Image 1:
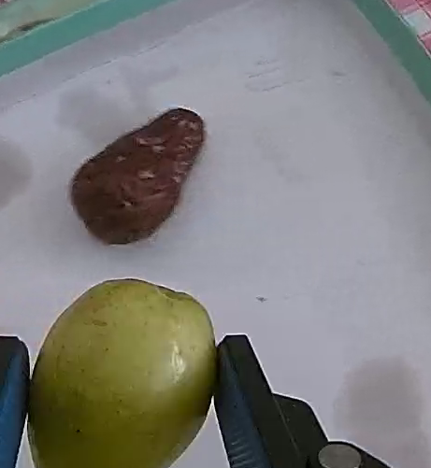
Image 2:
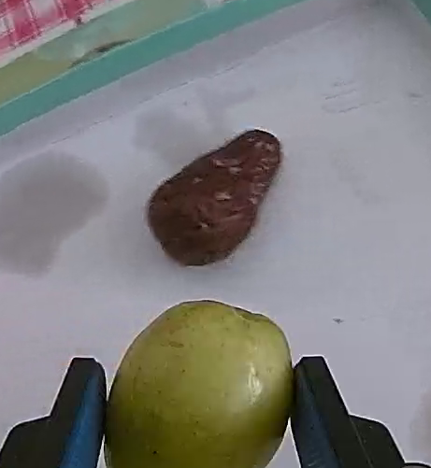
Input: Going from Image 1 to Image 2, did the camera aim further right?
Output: no
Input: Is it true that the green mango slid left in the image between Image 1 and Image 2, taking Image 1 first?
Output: no
